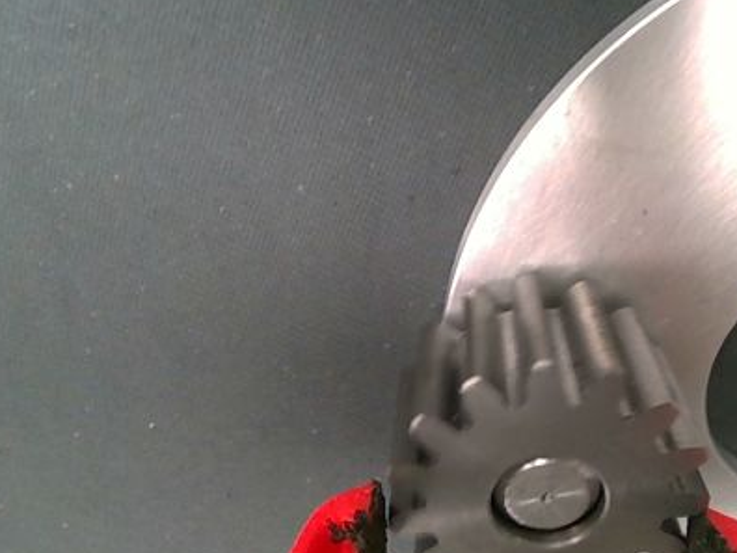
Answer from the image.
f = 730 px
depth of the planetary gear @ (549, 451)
8.4 centimetres
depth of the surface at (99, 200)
11.6 centimetres
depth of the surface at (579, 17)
9.6 centimetres
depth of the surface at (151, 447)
13.4 centimetres
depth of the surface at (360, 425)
12.7 centimetres
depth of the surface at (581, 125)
9.5 centimetres
